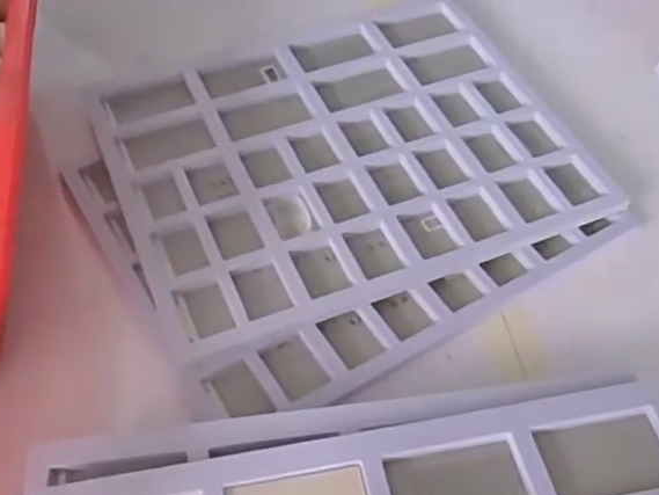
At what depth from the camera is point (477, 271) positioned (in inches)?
24.78

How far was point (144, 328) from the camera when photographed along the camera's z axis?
1.988 ft

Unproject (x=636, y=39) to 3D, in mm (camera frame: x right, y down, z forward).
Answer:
(347, -234, 828)

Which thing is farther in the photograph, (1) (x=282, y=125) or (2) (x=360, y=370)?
(1) (x=282, y=125)

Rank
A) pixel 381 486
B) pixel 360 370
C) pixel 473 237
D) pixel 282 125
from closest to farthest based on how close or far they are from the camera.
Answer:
pixel 381 486 → pixel 360 370 → pixel 473 237 → pixel 282 125

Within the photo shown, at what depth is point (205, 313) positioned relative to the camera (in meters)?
0.592

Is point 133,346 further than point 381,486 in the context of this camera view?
Yes

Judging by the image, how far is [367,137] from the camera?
703mm

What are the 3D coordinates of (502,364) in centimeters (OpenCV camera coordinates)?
(13.9, 9.5, 58.9)

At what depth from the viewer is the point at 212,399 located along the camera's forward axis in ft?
1.847

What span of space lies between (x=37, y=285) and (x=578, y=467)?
1.503 feet

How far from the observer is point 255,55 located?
0.774 metres

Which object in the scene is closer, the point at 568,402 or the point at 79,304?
the point at 568,402

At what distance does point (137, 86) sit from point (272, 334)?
0.327 meters

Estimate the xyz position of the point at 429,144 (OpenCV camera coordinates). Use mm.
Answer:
(96, -99, 702)

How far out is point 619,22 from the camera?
0.840 m

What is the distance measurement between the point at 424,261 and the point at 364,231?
60 millimetres

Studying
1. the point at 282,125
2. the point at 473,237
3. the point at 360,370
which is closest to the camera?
the point at 360,370

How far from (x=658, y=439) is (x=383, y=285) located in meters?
0.235

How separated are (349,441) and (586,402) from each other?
169 millimetres

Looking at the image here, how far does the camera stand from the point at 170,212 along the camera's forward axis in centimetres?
65.8

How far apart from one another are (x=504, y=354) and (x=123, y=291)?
1.065ft

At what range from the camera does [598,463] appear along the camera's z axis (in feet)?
1.608
